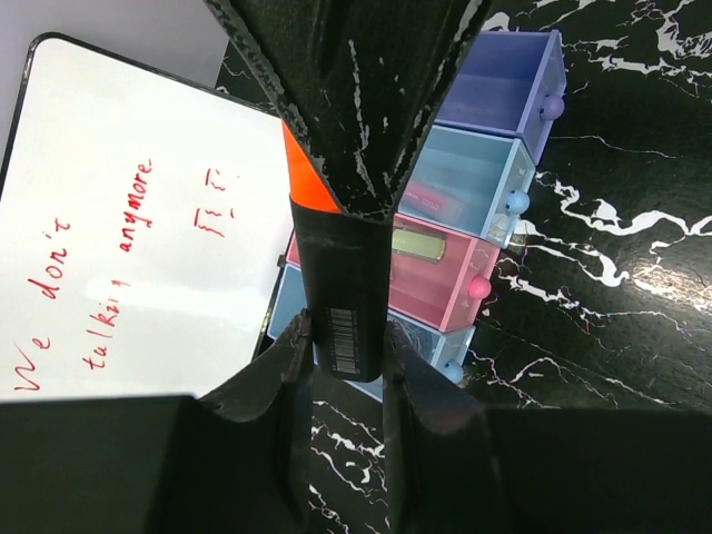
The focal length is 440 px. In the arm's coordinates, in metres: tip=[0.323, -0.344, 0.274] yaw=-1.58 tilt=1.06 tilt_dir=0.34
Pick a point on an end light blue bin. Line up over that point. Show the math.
End light blue bin: pixel (471, 180)
Spot straight below the gripper: (352, 327)
Gap right in the picture ≈ -0.028 m, ignoring height (the point only appears right of the landing spot because of the viewpoint)
Gap up in the picture ≈ 0.125 m
Picture right, in the arm's axes = (cos(yaw), sin(yaw)) = (cos(-1.58), sin(-1.58)) = (-0.009, -1.000)
Picture up, in the arm's axes = (-sin(yaw), cos(yaw)) = (1.000, -0.009)
Move = gap right × picture right + gap up × picture up = -0.028 × (-0.009, -1.000) + 0.125 × (1.000, -0.009) = (0.125, 0.027) m
New position = tip + move = (0.323, -0.344) + (0.125, 0.027) = (0.448, -0.317) m
Distance to move = √(0.125² + 0.027²) = 0.128 m
Lined up already (within 0.02 m)? 0.128 ≥ 0.02, so no
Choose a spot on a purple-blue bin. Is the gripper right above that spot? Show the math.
Purple-blue bin: pixel (505, 94)
Spot straight below the gripper: (352, 327)
Gap right in the picture ≈ 0.003 m
Gap up in the picture ≈ 0.199 m
Picture right, in the arm's axes = (cos(yaw), sin(yaw)) = (cos(-1.58), sin(-1.58)) = (-0.009, -1.000)
Picture up, in the arm's axes = (-sin(yaw), cos(yaw)) = (1.000, -0.009)
Move = gap right × picture right + gap up × picture up = 0.003 × (-0.009, -1.000) + 0.199 × (1.000, -0.009) = (0.199, -0.005) m
New position = tip + move = (0.323, -0.344) + (0.199, -0.005) = (0.522, -0.349) m
Distance to move = √(0.199² + (-0.005)²) = 0.199 m
Lined up (within 0.02 m)? 0.199 ≥ 0.02, so no
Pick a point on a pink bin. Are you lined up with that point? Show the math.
Pink bin: pixel (441, 289)
Spot straight below the gripper: (352, 327)
Gap right in the picture ≈ -0.058 m, ignoring height (the point only appears right of the landing spot because of the viewpoint)
Gap up in the picture ≈ 0.027 m
Picture right, in the arm's axes = (cos(yaw), sin(yaw)) = (cos(-1.58), sin(-1.58)) = (-0.009, -1.000)
Picture up, in the arm's axes = (-sin(yaw), cos(yaw)) = (1.000, -0.009)
Move = gap right × picture right + gap up × picture up = -0.058 × (-0.009, -1.000) + 0.027 × (1.000, -0.009) = (0.028, 0.058) m
New position = tip + move = (0.323, -0.344) + (0.028, 0.058) = (0.351, -0.286) m
Distance to move = √(0.028² + 0.058²) = 0.064 m
Lined up (within 0.02 m)? 0.064 ≥ 0.02, so no
